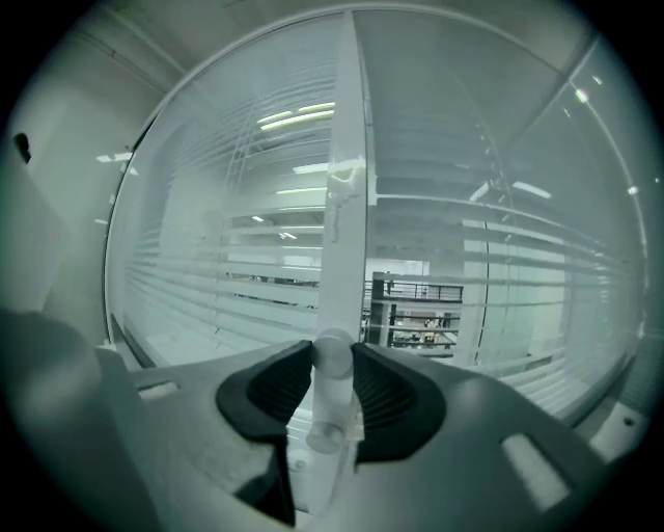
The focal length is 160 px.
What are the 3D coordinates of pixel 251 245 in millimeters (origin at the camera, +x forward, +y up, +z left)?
(171, 23, 96)

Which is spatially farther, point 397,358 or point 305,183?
point 305,183

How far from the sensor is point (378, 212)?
0.461ft

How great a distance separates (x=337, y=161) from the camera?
0.122m

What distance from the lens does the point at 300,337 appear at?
0.154m

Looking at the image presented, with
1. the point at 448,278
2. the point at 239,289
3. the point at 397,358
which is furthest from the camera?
the point at 239,289

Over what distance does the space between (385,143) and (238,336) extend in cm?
28.4

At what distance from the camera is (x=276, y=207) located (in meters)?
0.166

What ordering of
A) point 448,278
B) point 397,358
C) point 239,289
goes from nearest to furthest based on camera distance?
point 397,358
point 448,278
point 239,289

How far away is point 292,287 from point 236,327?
9.7 centimetres

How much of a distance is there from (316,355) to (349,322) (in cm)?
3.5

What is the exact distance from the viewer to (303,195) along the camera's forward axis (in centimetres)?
16.1

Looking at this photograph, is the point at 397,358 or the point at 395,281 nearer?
the point at 397,358

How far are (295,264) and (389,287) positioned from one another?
0.096 metres

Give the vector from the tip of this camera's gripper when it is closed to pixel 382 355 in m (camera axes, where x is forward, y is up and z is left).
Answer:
(-0.029, 0.003, -0.034)

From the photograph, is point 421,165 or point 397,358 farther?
point 421,165

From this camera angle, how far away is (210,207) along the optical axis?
0.617ft

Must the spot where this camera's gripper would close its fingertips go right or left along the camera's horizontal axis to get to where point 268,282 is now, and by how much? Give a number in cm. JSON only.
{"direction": "left", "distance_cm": 6.5}

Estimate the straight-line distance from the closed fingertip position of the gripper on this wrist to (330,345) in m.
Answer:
0.008

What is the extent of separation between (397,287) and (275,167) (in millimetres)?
195

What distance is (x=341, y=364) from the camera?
10.5 cm

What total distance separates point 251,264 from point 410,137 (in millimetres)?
233

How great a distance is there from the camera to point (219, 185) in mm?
186

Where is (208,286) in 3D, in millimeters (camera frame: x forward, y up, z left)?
(182, -30, 174)

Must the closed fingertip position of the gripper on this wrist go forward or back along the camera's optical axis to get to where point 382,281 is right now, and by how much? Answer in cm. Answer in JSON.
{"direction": "forward", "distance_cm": 3.2}

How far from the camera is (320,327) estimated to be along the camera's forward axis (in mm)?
115

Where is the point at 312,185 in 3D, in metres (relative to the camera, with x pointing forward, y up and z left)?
(0.161, 0.088, 0.023)
